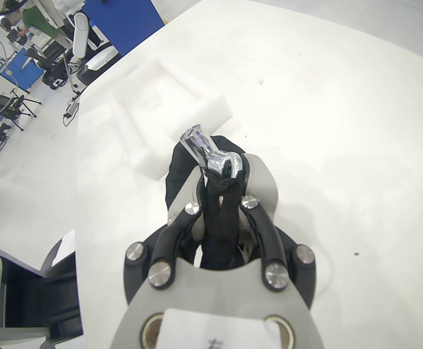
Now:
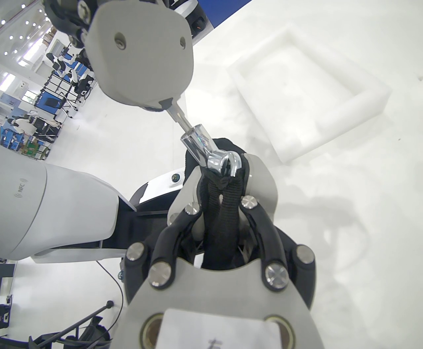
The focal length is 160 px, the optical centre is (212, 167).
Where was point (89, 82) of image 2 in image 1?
[5, 131]
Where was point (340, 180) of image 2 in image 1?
hidden
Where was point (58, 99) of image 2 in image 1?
out of view
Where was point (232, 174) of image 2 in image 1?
moved
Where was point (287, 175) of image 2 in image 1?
[158, 192]
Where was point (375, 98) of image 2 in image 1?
[210, 101]
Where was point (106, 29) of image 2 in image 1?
out of view
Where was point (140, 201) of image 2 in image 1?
[53, 263]
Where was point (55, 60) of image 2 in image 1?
out of view
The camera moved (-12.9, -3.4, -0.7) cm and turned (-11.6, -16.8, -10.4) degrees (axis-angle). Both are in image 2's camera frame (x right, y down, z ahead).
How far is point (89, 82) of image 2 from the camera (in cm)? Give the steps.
Same point in image 1: (5, 131)
Lens distortion: too large to triangulate
Depth ≈ 394.8 cm
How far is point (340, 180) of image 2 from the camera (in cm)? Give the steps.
Same point in image 1: hidden, so can't triangulate
Depth ≈ 21.2 cm
